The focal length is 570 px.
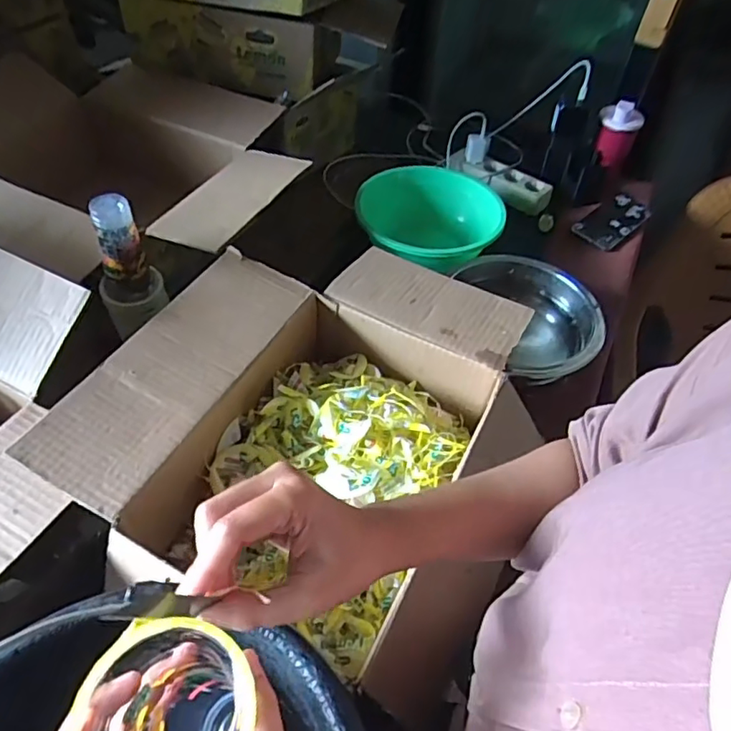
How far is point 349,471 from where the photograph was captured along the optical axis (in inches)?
21.96

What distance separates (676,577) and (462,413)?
1.499 ft

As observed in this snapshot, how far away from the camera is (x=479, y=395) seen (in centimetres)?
65.8

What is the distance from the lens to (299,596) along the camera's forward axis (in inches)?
10.73

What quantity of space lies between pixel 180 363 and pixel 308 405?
141mm

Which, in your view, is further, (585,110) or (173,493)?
(585,110)

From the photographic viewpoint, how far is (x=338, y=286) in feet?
2.263

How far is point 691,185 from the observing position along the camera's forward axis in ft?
5.114

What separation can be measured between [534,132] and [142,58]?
0.828 metres

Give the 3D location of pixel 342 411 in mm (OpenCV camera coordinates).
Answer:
(-24, 49, 613)

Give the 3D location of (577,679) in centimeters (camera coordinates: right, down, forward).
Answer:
(9.2, 13.6, 24.5)

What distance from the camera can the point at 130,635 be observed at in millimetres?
240

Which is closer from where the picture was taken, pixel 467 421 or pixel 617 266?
pixel 467 421

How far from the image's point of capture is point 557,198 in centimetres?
111.7

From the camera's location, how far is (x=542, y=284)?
2.769ft

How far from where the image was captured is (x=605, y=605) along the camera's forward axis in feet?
0.817

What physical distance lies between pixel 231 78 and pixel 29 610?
894 mm

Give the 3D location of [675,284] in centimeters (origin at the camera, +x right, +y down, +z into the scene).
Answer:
(68.6, -17.8, 125.6)

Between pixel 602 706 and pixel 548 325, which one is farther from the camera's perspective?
pixel 548 325

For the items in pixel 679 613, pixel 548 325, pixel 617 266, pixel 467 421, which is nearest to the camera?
pixel 679 613

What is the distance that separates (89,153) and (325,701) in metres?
0.962

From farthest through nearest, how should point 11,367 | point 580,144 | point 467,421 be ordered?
point 580,144, point 467,421, point 11,367

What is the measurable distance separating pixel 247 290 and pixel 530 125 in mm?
883
